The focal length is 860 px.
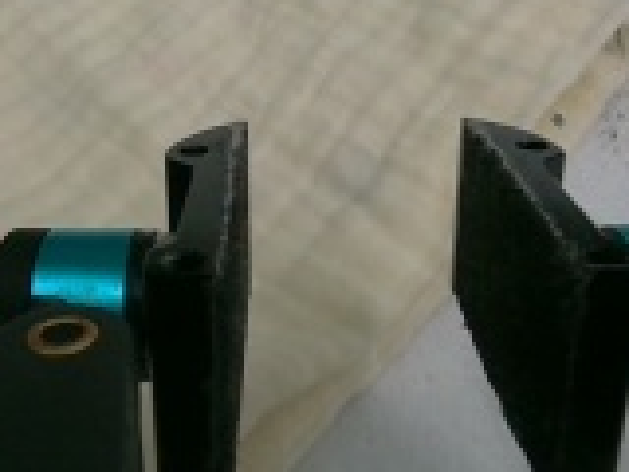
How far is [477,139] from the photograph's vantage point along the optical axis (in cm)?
9.7

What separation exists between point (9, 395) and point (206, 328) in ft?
0.06

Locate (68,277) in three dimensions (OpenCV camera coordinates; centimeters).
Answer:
(-2.3, 0.4, 7.9)

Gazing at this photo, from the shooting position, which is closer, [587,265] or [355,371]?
[587,265]

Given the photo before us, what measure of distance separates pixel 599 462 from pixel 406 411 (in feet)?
0.20

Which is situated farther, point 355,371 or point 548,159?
point 355,371

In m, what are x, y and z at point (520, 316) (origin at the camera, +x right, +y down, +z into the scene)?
(0.020, 0.008, 0.084)

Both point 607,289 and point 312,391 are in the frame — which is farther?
point 312,391

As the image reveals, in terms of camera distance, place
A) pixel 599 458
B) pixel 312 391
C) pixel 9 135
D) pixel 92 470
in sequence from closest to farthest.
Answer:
pixel 92 470
pixel 599 458
pixel 312 391
pixel 9 135

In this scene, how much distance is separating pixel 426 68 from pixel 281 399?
77 millimetres

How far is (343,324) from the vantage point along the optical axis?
0.14 m

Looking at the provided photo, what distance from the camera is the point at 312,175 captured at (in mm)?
161

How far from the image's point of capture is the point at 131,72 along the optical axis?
17.4 cm

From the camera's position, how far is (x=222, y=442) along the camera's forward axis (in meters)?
0.08

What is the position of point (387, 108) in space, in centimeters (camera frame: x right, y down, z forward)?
(1.4, -2.6, 17.0)

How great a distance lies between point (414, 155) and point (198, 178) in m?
0.08

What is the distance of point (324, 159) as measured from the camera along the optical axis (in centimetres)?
16.3

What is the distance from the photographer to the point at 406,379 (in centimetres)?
13.9

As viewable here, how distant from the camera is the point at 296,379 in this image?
13.9 centimetres

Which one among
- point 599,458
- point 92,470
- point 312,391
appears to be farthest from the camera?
point 312,391

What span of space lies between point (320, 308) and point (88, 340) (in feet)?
0.26

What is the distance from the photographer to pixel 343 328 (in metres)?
0.14

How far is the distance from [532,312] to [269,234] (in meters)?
0.08
